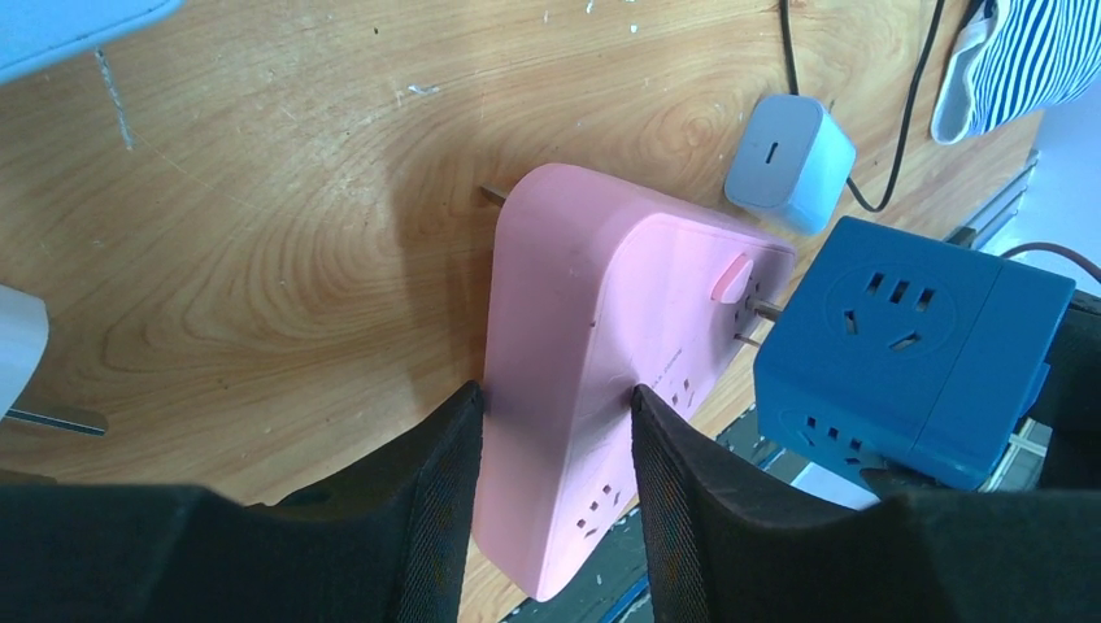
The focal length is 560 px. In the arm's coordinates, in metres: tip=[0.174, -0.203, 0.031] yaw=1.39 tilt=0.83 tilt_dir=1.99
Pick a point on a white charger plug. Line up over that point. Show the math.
White charger plug: at (796, 152)
Going straight down, the gripper lands at: (557, 386)
Gap right in the image ≈ 0.112 m
Gap up in the image ≈ 0.050 m
Image right, in the arm's axes = (cos(yaw), sin(yaw)) = (cos(1.39), sin(1.39)) = (0.180, 0.984)
Image up, in the arm's axes = (-sin(yaw), cos(yaw)) = (-0.984, 0.180)
Move = gap right × image right + gap up × image up = 0.112 × (0.180, 0.984) + 0.050 × (-0.984, 0.180) = (-0.029, 0.119) m
Goal = tip + move = (0.174, -0.203) + (-0.029, 0.119) = (0.145, -0.084) m
Distance to move = √((-0.029)² + 0.119²) = 0.122 m
Lined up to begin with (within 0.02 m)? 0.122 ≥ 0.02, so no
